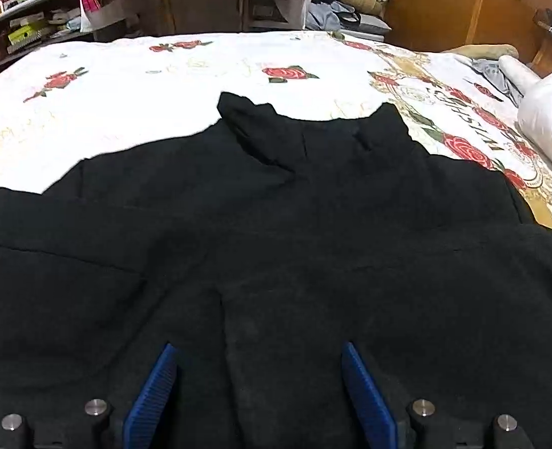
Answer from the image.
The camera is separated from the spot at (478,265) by 0.179 m.
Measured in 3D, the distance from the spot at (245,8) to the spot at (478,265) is 1.403 m.
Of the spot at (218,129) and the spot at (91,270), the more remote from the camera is the spot at (218,129).
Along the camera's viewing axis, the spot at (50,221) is 0.148 m out.
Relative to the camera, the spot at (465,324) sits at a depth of 0.146 m.
